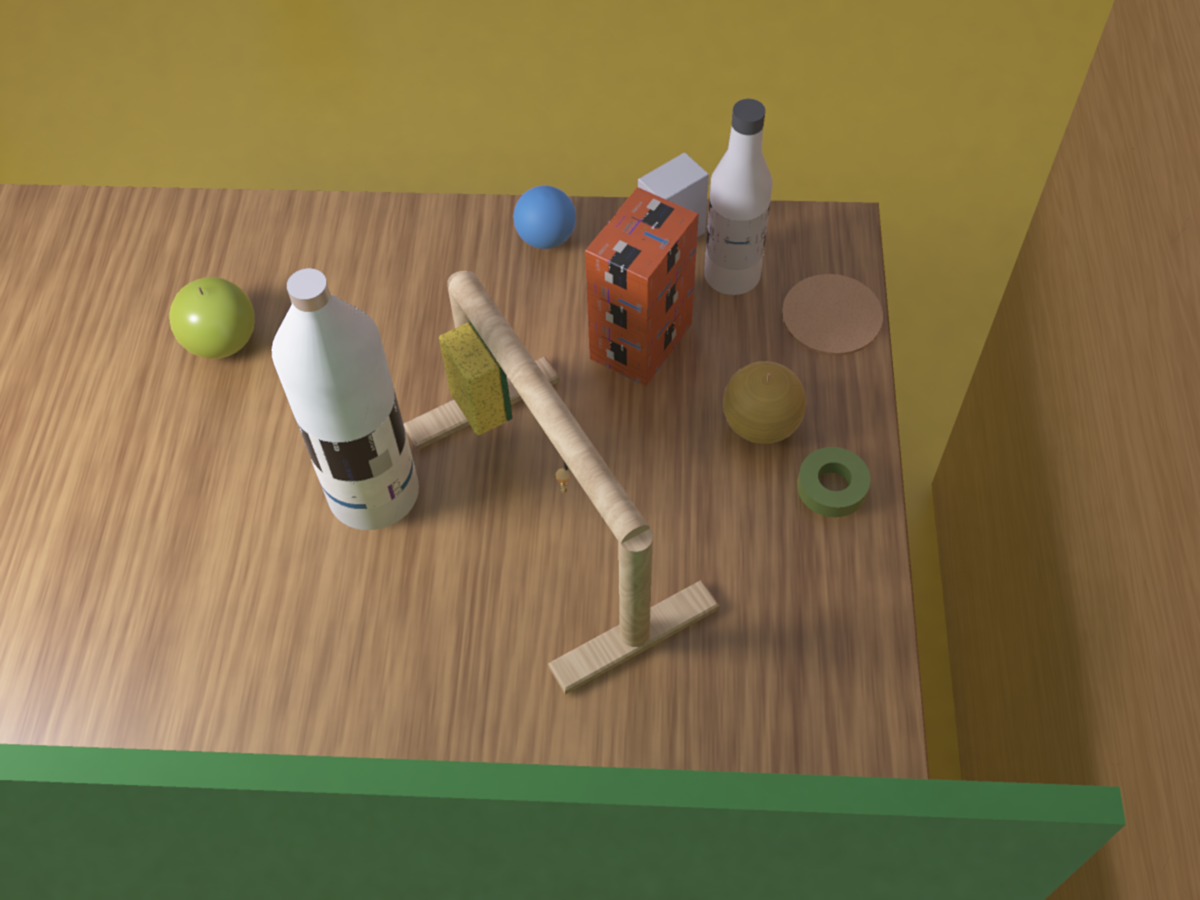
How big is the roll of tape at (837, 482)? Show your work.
Real span ≈ 6.8 cm
Edge pixels: (797, 482), (869, 482)
Apparent span = 869 − 797 = 72 px
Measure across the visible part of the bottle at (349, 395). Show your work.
Real span ≈ 8.5 cm
Edge pixels: (294, 414), (392, 382)
Apparent span = √((392 − 294)² + (414 − 382)²) = 103 px
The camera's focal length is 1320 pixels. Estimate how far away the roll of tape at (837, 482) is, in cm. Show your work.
Depth = focal length × real span ÷ apparent span = 1320 × 6.8 ÷ 72 = 124.7 cm
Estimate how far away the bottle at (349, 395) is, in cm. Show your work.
Depth = focal length × real span ÷ apparent span = 1320 × 8.5 ÷ 103 = 108.9 cm
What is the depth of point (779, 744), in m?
1.131
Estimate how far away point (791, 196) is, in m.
2.290
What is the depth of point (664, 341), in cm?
131.7
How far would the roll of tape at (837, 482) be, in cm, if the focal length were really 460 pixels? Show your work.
Depth = focal length × real span ÷ apparent span = 460 × 6.8 ÷ 72 = 43.4 cm
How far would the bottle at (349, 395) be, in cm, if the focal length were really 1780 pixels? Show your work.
Depth = focal length × real span ÷ apparent span = 1780 × 8.5 ÷ 103 = 146.9 cm
